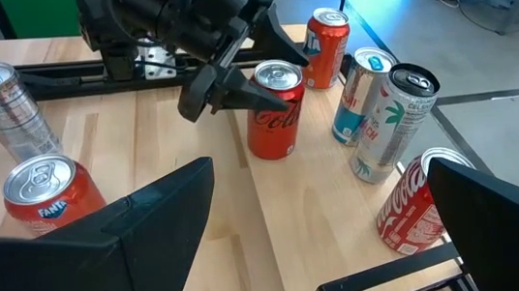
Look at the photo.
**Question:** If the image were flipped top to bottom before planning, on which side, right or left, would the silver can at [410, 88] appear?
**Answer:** Right.

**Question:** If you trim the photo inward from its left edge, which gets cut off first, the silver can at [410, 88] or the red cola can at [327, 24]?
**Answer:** The red cola can.

